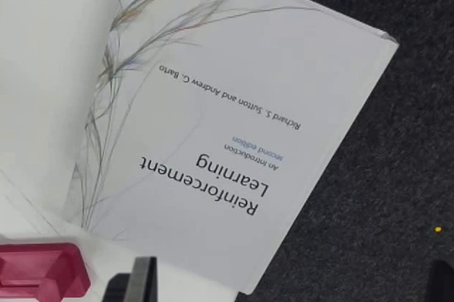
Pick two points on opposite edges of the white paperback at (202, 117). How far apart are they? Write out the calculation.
True span ≈ 18.1 cm
Edge pixels: (99, 75), (324, 168)
Apparent span = √((324 − 99)² + (168 − 75)²) = 243 px
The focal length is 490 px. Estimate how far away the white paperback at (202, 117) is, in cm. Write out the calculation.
Depth = focal length × true span / apparent span = 490 × 18.1 / 243 = 36.5 cm
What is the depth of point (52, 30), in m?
0.393
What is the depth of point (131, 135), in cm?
38.4
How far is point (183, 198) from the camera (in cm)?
40.4
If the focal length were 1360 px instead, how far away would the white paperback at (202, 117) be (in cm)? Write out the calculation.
Depth = focal length × true span / apparent span = 1360 × 18.1 / 243 = 101.3 cm
